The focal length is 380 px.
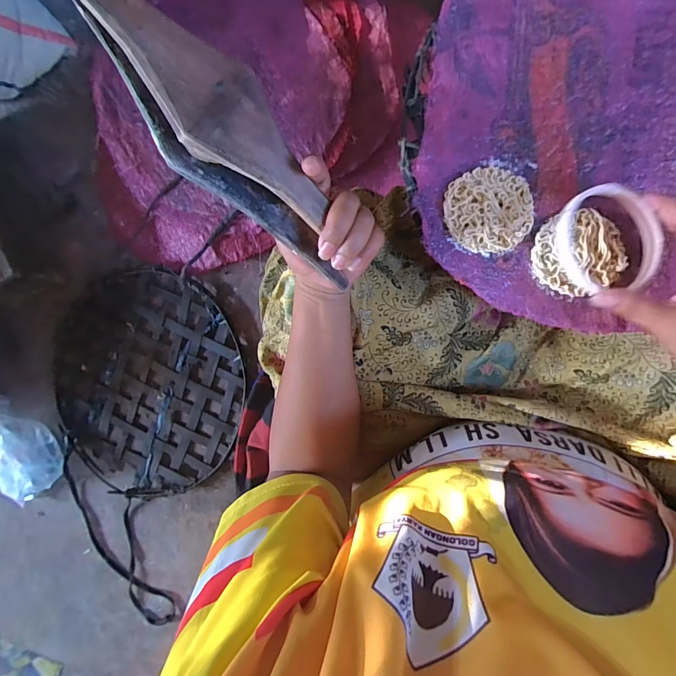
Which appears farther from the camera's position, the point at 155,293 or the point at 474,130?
the point at 155,293

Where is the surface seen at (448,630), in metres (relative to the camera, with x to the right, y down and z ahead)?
(0.057, 0.150, 0.194)

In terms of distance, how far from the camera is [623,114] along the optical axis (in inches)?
13.04

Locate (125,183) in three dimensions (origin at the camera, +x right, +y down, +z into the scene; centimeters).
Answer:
(-34.0, -24.6, 60.2)

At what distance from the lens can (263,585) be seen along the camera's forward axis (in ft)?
0.71

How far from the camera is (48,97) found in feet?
2.01

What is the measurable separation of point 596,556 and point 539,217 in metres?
0.27

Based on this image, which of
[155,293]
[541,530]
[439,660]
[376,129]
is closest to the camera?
[439,660]

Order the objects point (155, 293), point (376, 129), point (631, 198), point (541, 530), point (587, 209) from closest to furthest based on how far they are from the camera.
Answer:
point (541, 530)
point (631, 198)
point (587, 209)
point (376, 129)
point (155, 293)

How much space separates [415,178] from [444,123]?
57mm

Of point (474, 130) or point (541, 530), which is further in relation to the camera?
point (474, 130)

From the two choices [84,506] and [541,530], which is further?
[84,506]

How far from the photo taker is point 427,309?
0.38 meters

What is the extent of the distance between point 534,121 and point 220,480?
64.7cm

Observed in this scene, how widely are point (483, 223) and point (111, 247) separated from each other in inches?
24.04

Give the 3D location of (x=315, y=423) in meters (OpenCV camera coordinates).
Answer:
(-0.021, 0.080, 0.353)

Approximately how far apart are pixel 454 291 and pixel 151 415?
543 mm

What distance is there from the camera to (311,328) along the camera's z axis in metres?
0.36

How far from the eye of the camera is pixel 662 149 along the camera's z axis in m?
0.33

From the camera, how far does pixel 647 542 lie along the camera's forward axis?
223 mm

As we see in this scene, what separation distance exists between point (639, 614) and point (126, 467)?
0.71 metres

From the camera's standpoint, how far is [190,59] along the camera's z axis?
0.723ft

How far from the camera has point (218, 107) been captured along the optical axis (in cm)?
23.1
